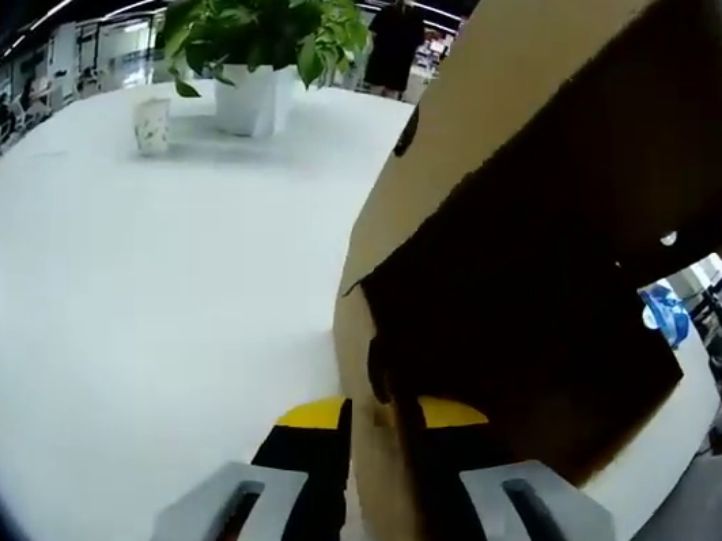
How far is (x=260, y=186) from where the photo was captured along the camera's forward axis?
0.328m

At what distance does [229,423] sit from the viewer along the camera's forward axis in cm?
14.8

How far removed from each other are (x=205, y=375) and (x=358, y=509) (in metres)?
0.128

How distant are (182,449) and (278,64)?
46.0 centimetres

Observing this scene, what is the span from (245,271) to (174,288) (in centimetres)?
6.6

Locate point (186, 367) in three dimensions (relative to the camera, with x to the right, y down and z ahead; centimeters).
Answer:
(-12.2, 6.6, 16.5)

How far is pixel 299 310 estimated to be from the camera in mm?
220

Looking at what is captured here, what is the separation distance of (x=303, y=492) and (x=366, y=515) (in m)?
0.104

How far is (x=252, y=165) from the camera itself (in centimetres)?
36.4

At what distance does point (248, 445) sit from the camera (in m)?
0.141

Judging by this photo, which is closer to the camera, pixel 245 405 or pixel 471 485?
pixel 471 485

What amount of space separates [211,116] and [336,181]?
37.0cm

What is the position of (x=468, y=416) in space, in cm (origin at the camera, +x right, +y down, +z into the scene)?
(3.5, 4.8, 8.1)

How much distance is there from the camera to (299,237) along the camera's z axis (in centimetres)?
27.9

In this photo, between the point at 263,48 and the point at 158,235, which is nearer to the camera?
the point at 158,235

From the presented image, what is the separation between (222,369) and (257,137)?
0.400 meters

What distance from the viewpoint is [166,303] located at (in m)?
0.193

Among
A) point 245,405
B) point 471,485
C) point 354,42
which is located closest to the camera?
point 471,485

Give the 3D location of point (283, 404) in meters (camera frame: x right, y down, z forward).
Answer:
(-0.051, 0.085, 0.166)

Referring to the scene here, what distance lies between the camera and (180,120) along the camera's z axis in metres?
0.456

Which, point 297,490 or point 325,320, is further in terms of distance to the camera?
point 325,320

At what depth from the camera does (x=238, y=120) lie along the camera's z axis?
0.404m

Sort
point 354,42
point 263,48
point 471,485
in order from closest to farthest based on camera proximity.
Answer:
1. point 471,485
2. point 263,48
3. point 354,42
